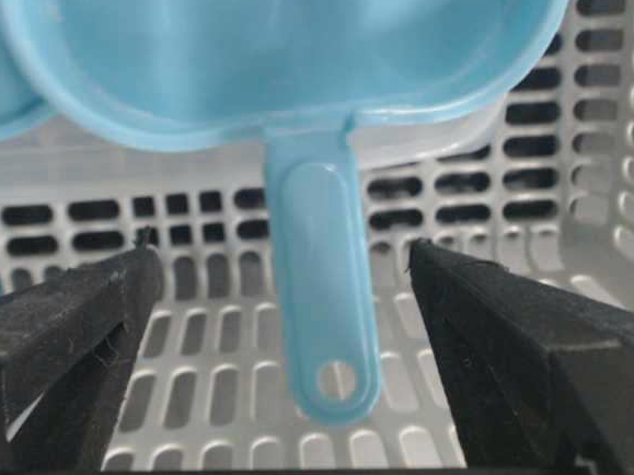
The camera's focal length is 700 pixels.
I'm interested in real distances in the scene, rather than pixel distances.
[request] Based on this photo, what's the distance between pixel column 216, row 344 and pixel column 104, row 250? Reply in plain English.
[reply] About 2.8 inches apart.
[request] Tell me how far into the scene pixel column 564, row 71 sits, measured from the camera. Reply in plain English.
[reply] The camera is 11.4 inches from pixel column 564, row 71.
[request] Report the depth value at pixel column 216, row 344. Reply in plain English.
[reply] 10.8 inches from the camera.
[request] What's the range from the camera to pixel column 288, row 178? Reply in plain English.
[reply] Maybe 7.4 inches.
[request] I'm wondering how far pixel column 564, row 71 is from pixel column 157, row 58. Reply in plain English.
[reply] Best guess: 6.9 inches.
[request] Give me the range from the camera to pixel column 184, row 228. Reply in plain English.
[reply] About 12.1 inches from the camera.
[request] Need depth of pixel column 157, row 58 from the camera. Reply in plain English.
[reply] I'd estimate 7.9 inches.
